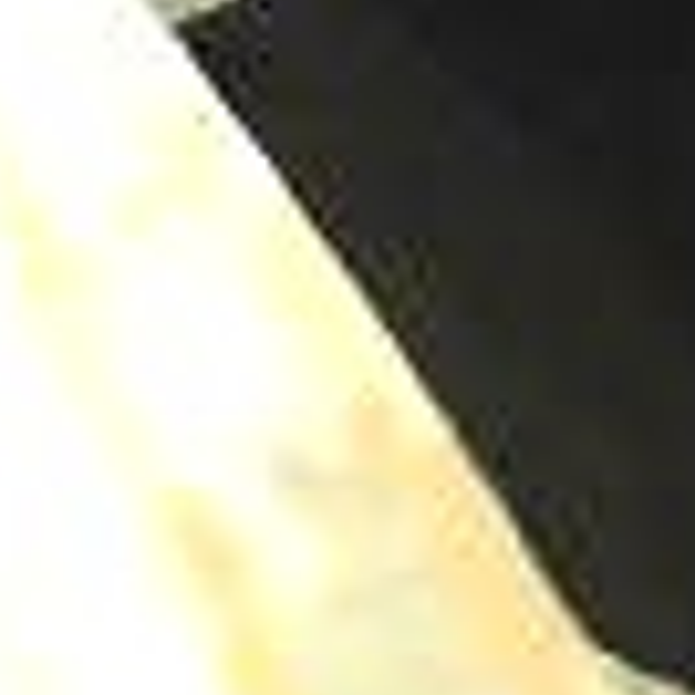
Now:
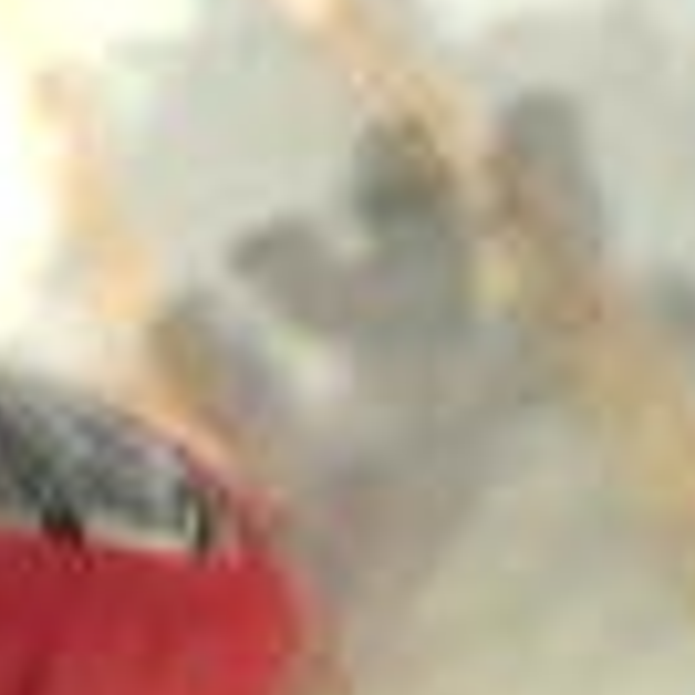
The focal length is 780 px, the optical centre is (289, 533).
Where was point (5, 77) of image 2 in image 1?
out of view
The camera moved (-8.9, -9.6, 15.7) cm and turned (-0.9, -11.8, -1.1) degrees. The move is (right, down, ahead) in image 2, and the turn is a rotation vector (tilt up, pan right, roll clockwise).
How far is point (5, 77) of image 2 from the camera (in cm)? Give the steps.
Same point in image 1: out of view, so can't triangulate
Depth by eye ≈ 19.2 cm
